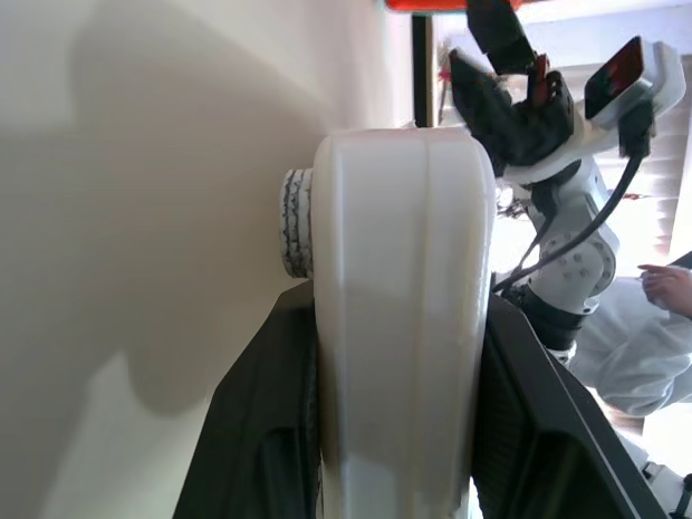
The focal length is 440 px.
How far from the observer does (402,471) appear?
0.068 m

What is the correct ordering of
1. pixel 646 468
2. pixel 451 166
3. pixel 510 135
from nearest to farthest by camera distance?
pixel 451 166 → pixel 510 135 → pixel 646 468

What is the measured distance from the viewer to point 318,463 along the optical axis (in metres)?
0.068

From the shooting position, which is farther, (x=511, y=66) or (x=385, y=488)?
(x=511, y=66)

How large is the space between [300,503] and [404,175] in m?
0.047

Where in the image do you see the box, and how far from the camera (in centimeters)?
(401, 326), 6.3 centimeters

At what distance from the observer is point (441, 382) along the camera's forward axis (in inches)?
2.54

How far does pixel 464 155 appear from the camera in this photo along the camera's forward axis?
62mm

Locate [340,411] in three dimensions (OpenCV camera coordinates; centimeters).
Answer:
(-0.1, 2.3, 6.7)

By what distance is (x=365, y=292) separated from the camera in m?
0.063

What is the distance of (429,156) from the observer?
0.062 m

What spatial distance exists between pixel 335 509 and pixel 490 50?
0.270m

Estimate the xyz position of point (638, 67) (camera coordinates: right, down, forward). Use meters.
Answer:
(0.145, -0.096, 0.215)

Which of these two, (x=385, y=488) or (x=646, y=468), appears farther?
(x=646, y=468)

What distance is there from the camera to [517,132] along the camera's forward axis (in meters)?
0.246

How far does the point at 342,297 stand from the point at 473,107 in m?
0.216

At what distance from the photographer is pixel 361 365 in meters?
0.064
